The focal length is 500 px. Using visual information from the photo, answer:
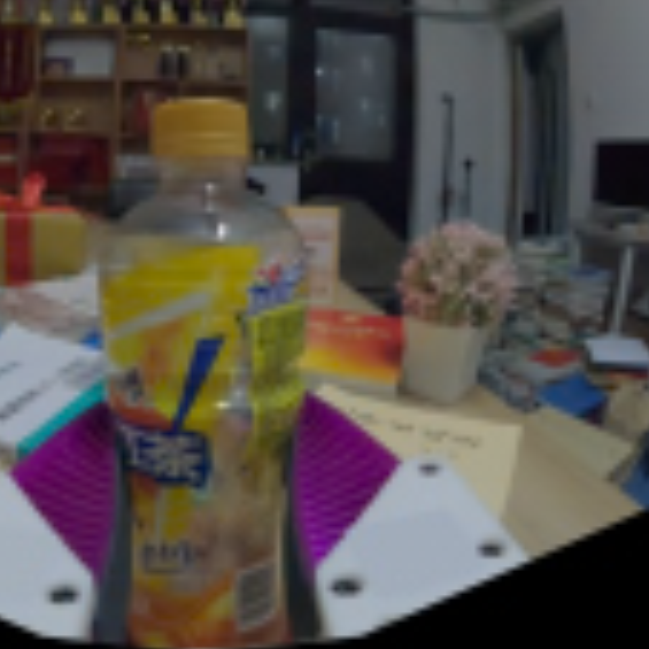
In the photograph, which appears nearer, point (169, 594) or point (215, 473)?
point (215, 473)

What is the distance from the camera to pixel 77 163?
261.8 cm

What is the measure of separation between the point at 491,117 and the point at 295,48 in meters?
1.65

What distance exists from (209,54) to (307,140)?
2.986ft

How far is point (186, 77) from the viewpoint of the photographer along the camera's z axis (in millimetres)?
2703

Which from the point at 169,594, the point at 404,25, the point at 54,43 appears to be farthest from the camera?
the point at 404,25

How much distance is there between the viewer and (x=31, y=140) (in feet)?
8.31

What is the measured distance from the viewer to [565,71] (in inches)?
116.30

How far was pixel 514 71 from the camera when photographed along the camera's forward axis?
11.380ft

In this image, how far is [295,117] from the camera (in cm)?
322.8

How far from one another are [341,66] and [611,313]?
95.85 inches

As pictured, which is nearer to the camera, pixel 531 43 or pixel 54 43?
pixel 54 43

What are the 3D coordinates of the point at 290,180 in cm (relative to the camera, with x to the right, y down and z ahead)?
(-21.7, -94.8, 324.9)

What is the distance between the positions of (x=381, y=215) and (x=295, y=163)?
0.77 metres

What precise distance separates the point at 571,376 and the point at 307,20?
9.288 feet

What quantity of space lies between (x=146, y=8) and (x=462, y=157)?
8.288 feet

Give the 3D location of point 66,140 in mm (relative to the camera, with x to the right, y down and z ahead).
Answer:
(-1549, -1079, 2598)

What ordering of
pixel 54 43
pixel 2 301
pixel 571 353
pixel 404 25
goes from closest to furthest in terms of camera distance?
pixel 2 301, pixel 571 353, pixel 54 43, pixel 404 25

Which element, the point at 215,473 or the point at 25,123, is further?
the point at 25,123

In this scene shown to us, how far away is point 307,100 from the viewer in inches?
126.54

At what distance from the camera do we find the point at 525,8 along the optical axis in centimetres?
296.5

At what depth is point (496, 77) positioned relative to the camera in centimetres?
351.7

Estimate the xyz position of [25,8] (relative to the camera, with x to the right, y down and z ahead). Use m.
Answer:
(-1.839, -1.952, 2.293)
